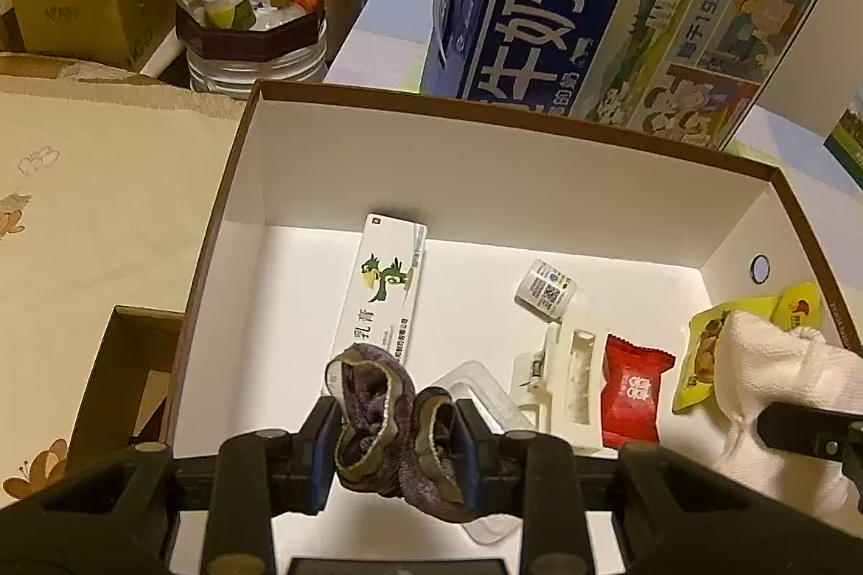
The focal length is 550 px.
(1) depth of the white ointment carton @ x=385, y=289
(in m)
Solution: 0.311 m
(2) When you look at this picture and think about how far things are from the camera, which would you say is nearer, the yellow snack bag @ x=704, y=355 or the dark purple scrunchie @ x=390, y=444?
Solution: the dark purple scrunchie
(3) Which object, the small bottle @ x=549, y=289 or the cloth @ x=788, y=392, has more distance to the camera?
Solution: the small bottle
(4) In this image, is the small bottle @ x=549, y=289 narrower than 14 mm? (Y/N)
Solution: N
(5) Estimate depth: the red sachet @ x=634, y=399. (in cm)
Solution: 29.6 cm
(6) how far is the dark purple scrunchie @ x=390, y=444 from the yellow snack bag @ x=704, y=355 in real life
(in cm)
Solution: 27.8 cm
